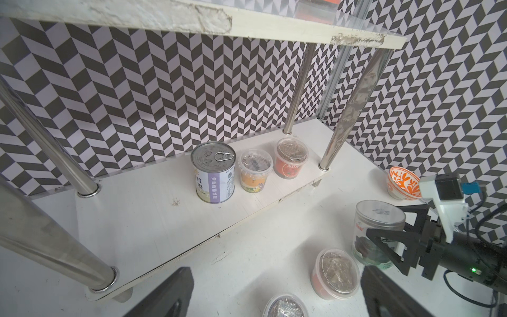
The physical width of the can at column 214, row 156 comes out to 6.4 centimeters.
